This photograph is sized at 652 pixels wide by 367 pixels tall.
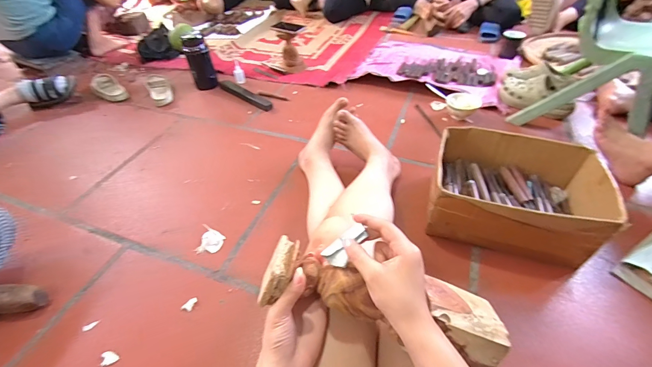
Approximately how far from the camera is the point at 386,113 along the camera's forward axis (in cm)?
115.7

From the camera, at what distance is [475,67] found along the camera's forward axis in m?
1.348

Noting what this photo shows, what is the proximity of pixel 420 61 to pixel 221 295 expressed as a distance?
4.324ft

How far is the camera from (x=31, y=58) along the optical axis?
5.649 feet

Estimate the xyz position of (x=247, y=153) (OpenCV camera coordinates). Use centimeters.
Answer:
(-25.5, -9.6, 101.3)

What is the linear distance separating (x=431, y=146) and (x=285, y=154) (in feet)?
1.502

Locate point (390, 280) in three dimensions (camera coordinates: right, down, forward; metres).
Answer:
(0.069, 0.104, 0.334)

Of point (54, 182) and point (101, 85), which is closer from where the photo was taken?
point (54, 182)

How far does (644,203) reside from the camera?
82.4 cm

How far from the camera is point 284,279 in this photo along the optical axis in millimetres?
357

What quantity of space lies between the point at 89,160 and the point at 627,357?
148.9cm

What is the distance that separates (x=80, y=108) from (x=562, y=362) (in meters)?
1.769

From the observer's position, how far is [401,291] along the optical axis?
33.0cm

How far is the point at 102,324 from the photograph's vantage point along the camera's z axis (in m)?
0.631

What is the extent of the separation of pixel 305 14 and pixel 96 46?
4.142 feet

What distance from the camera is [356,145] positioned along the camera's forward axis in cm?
85.3

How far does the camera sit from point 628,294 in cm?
62.1

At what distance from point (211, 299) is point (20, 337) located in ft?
1.237

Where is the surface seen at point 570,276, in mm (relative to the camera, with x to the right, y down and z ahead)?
(502, 191, 643)

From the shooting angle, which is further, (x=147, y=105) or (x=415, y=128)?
(x=147, y=105)

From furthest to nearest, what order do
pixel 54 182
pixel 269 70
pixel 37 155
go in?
pixel 269 70
pixel 37 155
pixel 54 182

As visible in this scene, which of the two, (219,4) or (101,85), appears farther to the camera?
(219,4)

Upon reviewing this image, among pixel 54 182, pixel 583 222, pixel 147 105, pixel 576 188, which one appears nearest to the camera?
pixel 583 222
